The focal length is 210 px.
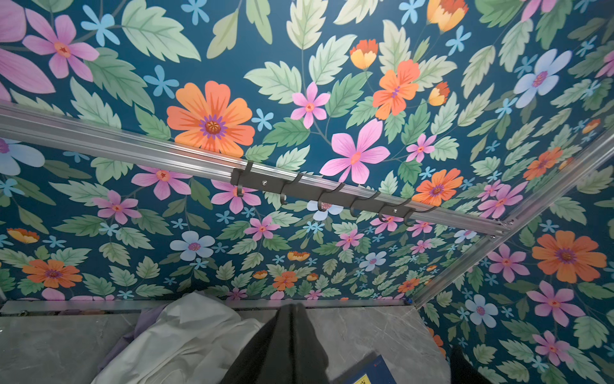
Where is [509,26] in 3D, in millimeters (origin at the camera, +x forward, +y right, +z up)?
(303, 304, 222)

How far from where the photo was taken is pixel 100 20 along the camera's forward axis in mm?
226

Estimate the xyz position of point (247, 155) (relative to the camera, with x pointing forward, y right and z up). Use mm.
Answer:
(357, -80, 60)

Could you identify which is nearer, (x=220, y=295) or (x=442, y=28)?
(x=442, y=28)

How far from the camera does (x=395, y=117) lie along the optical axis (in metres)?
0.363

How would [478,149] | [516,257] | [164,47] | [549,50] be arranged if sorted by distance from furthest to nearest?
[516,257] → [478,149] → [549,50] → [164,47]

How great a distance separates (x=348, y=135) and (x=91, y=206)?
1.462 ft

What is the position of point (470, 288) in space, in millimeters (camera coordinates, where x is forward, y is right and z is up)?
(714, 587, -294)

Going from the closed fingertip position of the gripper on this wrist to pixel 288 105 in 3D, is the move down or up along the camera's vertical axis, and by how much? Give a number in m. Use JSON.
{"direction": "up", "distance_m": 0.174}

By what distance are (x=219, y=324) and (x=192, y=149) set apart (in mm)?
334

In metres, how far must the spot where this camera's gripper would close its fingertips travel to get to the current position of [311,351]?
0.029

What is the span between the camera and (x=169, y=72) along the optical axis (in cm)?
26.5

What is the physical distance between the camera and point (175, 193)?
14.76 inches

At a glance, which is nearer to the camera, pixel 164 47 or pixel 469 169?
pixel 164 47

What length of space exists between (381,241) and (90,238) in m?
0.652

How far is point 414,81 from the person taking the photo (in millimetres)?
328

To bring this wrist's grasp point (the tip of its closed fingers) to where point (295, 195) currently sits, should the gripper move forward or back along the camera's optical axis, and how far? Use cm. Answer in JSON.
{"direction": "forward", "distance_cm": 28.5}

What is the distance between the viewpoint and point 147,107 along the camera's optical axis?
28.4cm

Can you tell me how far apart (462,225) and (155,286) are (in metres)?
0.796

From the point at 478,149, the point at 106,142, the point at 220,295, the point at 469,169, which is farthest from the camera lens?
the point at 220,295

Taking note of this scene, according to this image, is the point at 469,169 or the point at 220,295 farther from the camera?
the point at 220,295

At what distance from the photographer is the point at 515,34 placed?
1.022 ft

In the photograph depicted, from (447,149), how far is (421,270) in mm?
476

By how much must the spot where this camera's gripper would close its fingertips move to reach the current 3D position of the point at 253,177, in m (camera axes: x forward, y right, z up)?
(0.247, -0.066, 0.076)

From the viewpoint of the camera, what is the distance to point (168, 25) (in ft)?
0.783

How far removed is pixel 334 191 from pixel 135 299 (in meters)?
0.534

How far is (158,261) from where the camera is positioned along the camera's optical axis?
46.4cm
